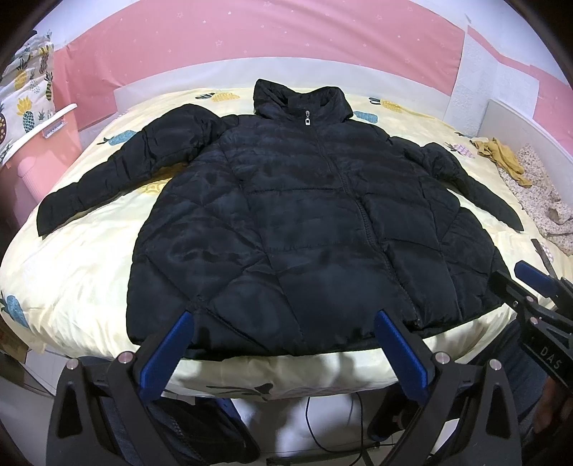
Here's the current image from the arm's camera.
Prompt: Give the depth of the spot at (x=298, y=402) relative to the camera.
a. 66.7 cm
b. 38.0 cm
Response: b

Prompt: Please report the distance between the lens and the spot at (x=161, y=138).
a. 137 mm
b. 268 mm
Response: b

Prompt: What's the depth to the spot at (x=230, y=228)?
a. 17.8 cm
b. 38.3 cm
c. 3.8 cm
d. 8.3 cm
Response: a

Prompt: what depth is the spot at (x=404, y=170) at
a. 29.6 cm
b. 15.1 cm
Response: a

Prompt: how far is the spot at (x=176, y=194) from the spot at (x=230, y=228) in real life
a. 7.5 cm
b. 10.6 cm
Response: a

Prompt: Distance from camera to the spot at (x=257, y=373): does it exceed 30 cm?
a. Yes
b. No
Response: b

